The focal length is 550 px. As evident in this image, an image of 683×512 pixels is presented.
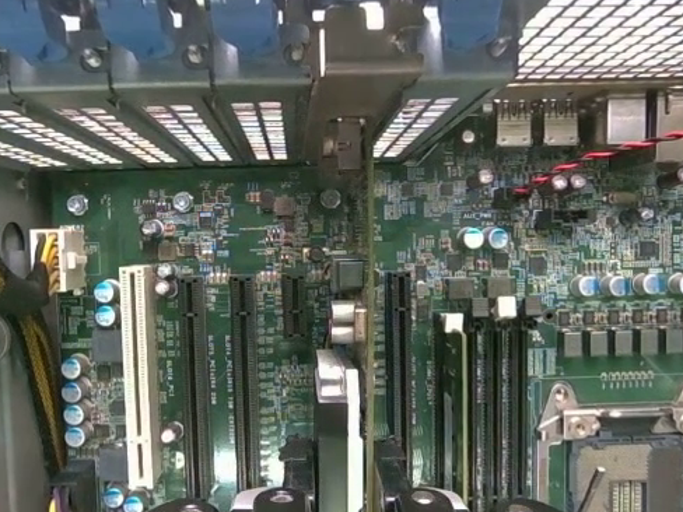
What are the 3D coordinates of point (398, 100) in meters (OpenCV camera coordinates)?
(0.013, -0.036, 0.129)

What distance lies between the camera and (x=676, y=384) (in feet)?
0.765

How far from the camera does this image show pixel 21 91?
0.109 meters

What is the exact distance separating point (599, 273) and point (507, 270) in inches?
1.51

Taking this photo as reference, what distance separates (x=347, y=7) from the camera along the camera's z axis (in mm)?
110

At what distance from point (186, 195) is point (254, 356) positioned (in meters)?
0.070

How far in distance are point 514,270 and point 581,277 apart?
0.027 meters

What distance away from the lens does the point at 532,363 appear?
0.750 ft

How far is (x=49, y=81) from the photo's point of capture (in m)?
0.108

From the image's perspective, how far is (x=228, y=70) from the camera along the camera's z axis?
0.366 feet

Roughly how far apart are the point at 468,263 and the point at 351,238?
0.048m

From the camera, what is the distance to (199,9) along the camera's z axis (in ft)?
0.356

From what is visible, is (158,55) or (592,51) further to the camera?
(592,51)

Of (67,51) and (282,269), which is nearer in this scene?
(67,51)

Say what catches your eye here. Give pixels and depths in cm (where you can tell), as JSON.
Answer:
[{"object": "silver processor socket", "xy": [627, 470], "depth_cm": 23.1}, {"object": "gpu", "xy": [340, 414]}, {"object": "green motherboard", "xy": [564, 281], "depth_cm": 23.0}, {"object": "long dark expansion connectors", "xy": [244, 367], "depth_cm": 21.9}, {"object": "white connector", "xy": [137, 372], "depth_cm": 20.6}]

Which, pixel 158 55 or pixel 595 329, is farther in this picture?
pixel 595 329

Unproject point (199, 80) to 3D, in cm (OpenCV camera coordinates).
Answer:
(-2.9, -3.6, 11.2)

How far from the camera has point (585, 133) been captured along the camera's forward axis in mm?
215
